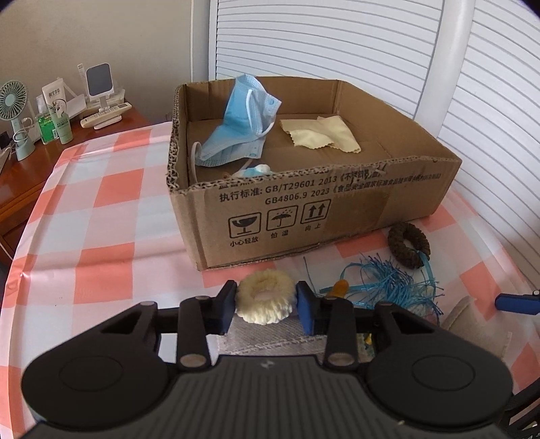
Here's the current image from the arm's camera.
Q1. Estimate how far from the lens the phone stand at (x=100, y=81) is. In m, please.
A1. 0.431

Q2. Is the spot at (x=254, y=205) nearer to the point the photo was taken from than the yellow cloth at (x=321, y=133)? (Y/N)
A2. Y

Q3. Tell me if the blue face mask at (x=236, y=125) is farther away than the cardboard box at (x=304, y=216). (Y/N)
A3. Y

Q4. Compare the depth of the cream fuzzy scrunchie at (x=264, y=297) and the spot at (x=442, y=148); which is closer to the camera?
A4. cream fuzzy scrunchie at (x=264, y=297)

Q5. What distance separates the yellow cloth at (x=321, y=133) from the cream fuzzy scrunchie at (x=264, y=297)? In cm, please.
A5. 21.7

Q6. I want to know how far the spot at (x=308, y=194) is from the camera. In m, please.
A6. 0.153

